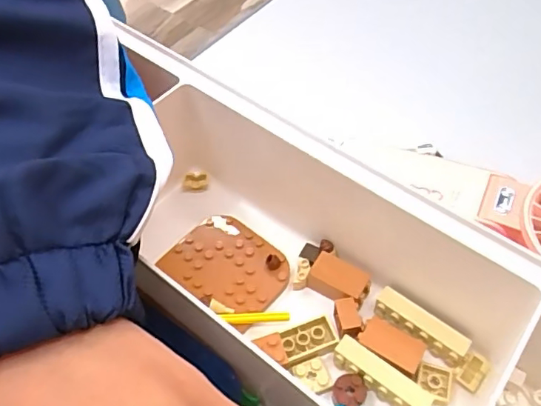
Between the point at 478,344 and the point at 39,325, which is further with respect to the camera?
the point at 478,344

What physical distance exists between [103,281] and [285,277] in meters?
0.132

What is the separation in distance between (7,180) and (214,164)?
0.168 m

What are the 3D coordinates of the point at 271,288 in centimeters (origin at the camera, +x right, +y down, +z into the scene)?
(0.0, 4.5, 28.7)

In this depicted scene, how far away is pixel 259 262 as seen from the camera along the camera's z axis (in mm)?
294

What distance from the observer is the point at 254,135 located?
28.2cm

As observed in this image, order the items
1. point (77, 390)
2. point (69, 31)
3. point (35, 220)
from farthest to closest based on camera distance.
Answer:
1. point (69, 31)
2. point (35, 220)
3. point (77, 390)

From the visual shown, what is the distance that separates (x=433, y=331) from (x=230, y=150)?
0.146m

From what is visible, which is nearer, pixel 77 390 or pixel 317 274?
pixel 77 390

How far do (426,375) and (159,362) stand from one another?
0.145 meters

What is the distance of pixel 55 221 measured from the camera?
17.8 cm

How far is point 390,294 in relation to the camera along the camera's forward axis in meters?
0.273

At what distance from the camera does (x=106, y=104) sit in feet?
0.739

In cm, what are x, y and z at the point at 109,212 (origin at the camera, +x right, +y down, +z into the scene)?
(-5.6, 0.3, 18.6)

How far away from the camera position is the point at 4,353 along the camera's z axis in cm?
15.2

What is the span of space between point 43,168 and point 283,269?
14.8 centimetres

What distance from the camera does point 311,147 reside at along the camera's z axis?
261 millimetres

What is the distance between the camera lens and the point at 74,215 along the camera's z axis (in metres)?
0.183

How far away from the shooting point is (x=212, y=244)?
303 mm

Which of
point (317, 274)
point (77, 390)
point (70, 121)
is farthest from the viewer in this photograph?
point (317, 274)

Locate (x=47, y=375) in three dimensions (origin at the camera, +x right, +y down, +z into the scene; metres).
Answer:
(-0.063, 0.049, 0.155)

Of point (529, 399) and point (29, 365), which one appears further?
point (529, 399)

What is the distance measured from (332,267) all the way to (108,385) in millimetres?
152
